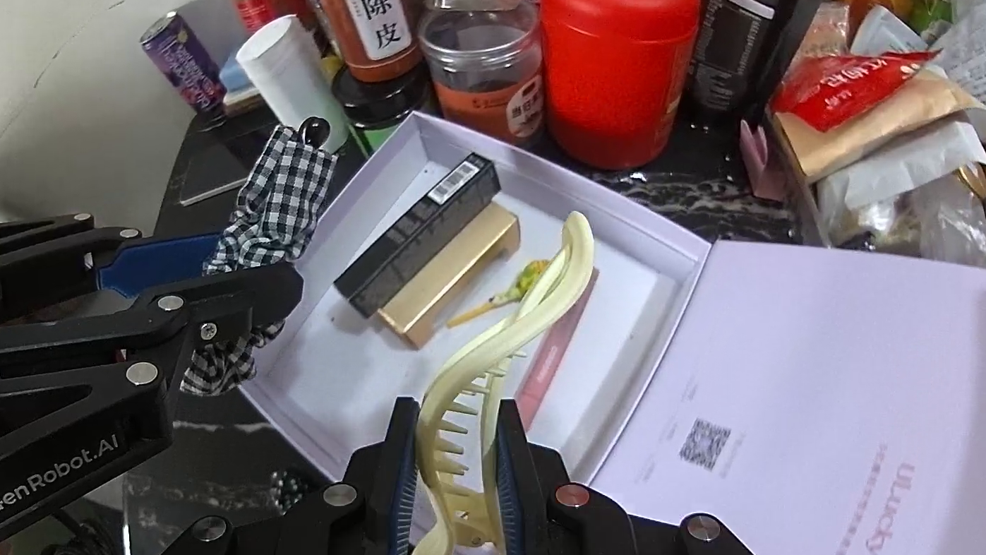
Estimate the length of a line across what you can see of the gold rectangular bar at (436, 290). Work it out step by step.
Actual span ~ 10.0 cm
Endpoints: (395, 332), (513, 214)
Span in the image = sqrt((513 - 395)**2 + (332 - 214)**2) = 167 px
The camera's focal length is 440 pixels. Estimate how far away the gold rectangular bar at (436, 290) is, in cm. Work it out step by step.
Depth = focal length * actual span / span in the image = 440 * 10.0 / 167 = 26.3 cm
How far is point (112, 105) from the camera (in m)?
0.418
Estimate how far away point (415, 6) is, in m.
0.242
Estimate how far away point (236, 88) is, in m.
0.387
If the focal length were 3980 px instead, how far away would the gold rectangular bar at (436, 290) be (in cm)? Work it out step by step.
Depth = focal length * actual span / span in the image = 3980 * 10.0 / 167 = 238.3 cm
